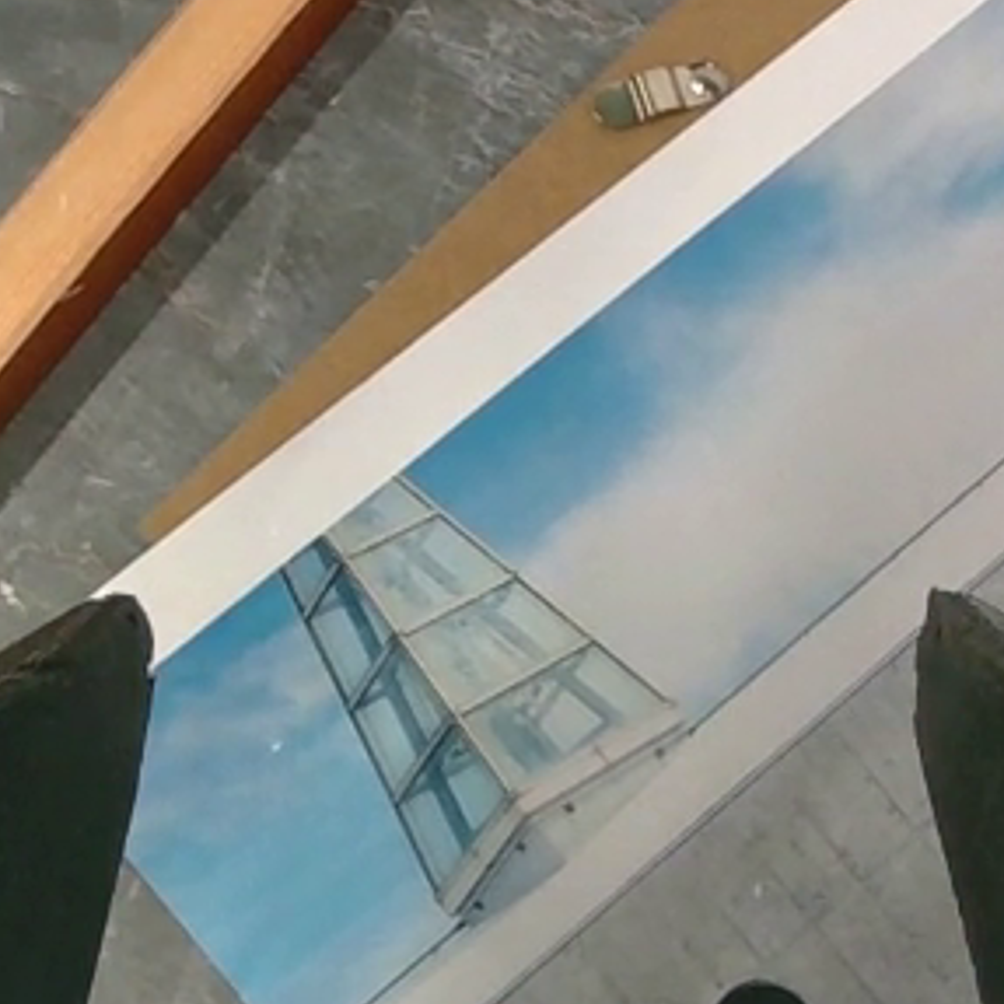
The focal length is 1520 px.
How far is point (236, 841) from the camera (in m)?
0.23
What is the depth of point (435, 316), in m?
0.24
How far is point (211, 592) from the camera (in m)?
0.23
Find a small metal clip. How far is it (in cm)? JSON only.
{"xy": [673, 89], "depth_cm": 25.1}
